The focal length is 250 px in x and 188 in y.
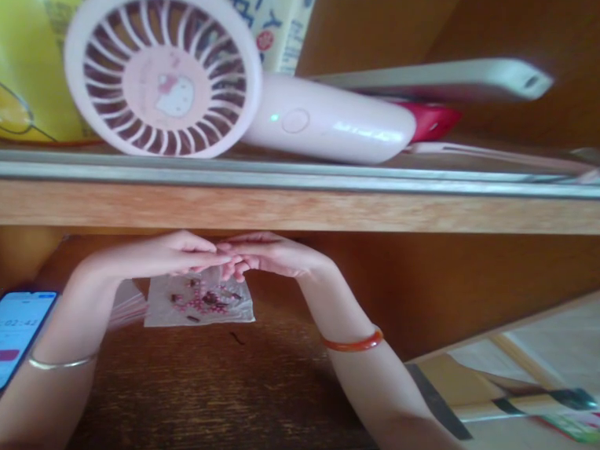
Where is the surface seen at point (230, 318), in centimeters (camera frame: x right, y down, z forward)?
(-10.1, 19.3, 36.5)

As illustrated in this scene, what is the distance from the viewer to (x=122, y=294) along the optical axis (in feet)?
1.019

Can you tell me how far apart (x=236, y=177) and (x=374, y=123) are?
6.9 centimetres

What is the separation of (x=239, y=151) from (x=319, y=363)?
1.225ft

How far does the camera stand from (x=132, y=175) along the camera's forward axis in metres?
0.075

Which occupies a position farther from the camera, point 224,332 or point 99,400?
point 224,332

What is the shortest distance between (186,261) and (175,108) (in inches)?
6.60

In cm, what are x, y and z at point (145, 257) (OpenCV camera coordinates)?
(-12.7, 3.6, 18.4)

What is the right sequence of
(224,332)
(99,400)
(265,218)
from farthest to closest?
(224,332)
(99,400)
(265,218)

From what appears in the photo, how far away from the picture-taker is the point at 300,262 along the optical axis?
27.8 centimetres

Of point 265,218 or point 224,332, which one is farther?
point 224,332

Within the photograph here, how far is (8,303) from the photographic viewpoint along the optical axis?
0.718ft

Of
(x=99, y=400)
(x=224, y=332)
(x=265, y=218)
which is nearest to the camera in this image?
(x=265, y=218)

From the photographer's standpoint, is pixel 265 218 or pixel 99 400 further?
pixel 99 400

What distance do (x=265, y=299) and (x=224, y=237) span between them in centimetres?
21.5

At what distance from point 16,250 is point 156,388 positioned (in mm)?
328

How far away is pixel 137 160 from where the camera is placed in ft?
0.280

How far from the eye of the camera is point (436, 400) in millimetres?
358

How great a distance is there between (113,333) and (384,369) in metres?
0.331

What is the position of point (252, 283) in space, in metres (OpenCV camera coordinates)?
(-0.081, 0.142, 0.449)

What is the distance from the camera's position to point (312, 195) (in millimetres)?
104

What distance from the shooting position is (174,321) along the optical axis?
1.061 feet

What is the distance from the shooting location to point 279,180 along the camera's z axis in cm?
9.7
